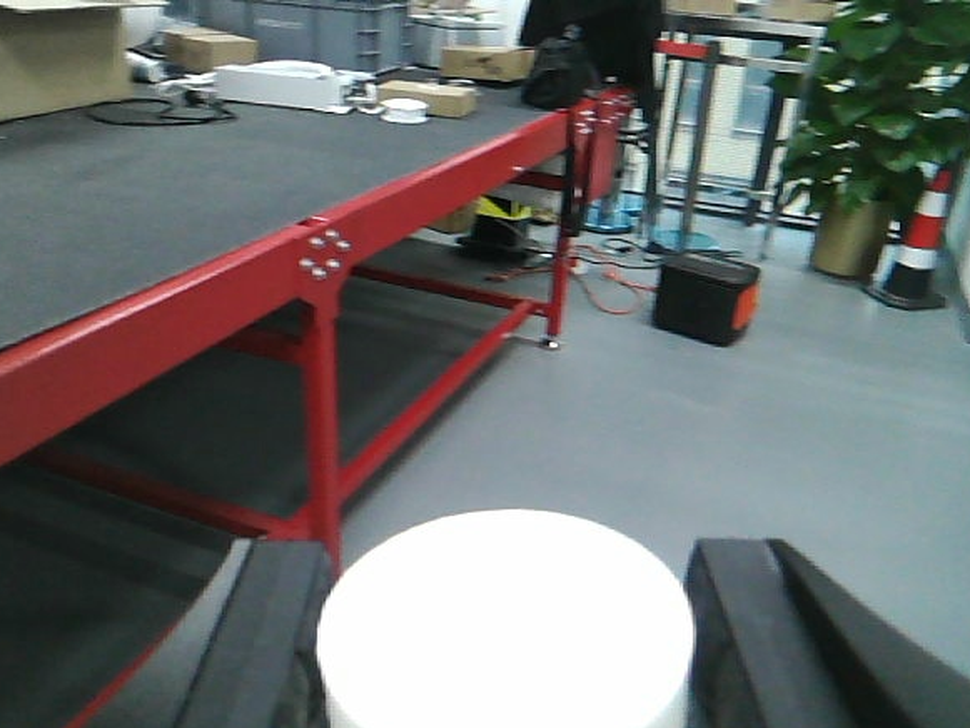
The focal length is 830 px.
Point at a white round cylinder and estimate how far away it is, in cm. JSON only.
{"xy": [505, 650], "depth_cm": 9.7}
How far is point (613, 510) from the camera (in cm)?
193.5
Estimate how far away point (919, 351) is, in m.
2.835
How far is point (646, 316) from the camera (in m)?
2.988
